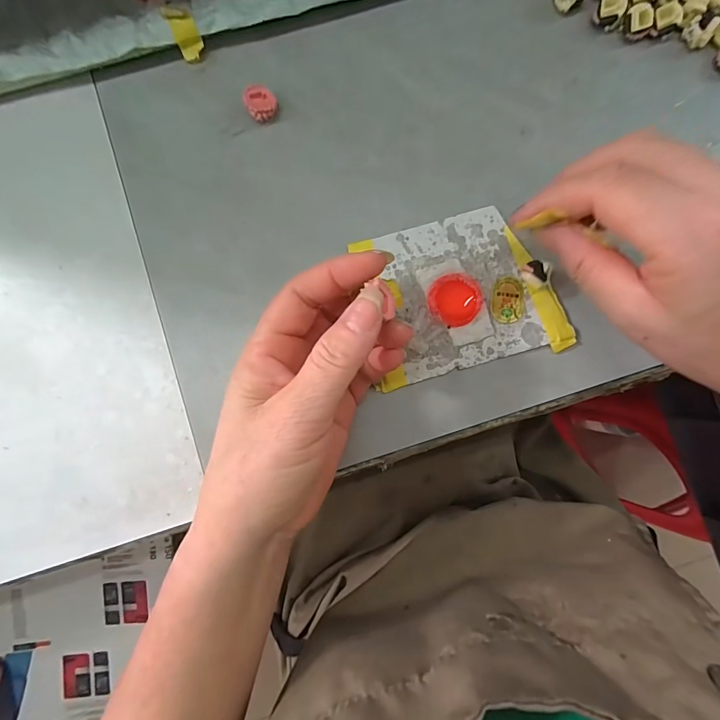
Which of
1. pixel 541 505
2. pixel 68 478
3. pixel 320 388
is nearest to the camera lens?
pixel 320 388

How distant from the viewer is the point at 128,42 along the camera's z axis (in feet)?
0.757

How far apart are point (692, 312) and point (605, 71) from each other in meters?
0.183

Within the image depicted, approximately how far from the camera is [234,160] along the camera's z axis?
0.792 ft

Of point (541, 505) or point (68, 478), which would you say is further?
point (541, 505)

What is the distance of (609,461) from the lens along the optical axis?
973 mm

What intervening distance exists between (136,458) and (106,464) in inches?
0.71

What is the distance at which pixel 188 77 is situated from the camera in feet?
0.803

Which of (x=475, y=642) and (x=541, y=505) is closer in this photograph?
(x=475, y=642)

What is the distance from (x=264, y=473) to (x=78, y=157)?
23.2 centimetres

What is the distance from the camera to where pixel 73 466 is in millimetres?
226

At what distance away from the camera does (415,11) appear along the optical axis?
0.242m

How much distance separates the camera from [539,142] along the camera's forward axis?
9.32 inches

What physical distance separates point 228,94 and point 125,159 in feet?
0.248

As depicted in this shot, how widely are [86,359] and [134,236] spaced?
7.9 cm

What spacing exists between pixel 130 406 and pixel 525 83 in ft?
1.021

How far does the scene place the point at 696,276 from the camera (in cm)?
14.2

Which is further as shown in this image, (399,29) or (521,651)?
(399,29)

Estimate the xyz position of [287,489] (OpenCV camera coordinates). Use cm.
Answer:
(-3.0, 5.4, 16.1)

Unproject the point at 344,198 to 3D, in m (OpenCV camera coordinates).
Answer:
(-0.009, -0.099, 0.237)

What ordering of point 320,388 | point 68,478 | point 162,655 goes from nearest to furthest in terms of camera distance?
1. point 320,388
2. point 162,655
3. point 68,478

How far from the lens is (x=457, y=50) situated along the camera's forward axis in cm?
24.1

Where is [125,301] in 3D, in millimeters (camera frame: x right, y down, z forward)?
(-142, -36, 235)
